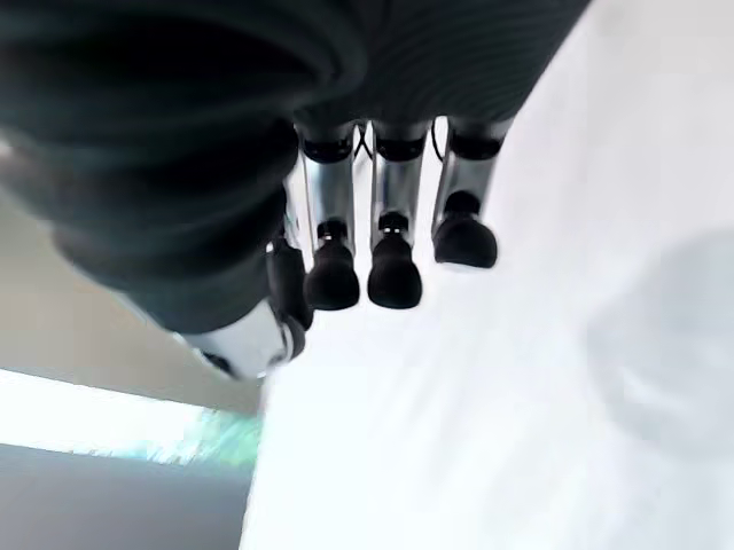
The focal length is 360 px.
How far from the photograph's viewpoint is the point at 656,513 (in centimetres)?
18.7

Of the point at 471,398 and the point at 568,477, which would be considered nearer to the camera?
the point at 568,477

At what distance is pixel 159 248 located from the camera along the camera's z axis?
0.200 ft

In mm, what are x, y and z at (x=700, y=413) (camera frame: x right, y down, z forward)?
(180, 62, 185)

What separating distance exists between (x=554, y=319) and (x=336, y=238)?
21.2 cm

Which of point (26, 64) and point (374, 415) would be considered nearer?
point (26, 64)

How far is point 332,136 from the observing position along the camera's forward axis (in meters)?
0.111

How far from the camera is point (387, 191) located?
13.1cm

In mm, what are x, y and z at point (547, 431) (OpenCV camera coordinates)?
(137, 97, 252)

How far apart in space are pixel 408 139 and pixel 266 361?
8.2 cm

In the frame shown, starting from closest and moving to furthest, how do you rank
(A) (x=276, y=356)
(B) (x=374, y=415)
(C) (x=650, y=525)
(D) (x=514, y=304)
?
(A) (x=276, y=356) → (C) (x=650, y=525) → (D) (x=514, y=304) → (B) (x=374, y=415)

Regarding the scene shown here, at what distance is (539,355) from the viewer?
0.899 ft

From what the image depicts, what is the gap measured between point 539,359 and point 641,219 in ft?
0.378

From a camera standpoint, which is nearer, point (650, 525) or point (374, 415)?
point (650, 525)

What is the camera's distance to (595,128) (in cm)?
29.2

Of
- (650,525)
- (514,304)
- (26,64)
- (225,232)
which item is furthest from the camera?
(514,304)

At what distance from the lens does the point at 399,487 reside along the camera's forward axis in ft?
1.204

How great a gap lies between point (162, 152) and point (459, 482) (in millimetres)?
334

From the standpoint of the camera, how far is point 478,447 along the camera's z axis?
0.981 feet

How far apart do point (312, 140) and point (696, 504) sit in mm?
245

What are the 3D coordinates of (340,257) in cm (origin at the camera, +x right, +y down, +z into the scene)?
(-0.3, -1.3, 12.9)

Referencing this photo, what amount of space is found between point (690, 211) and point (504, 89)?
0.224 m

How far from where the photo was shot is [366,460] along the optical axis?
1.414 feet
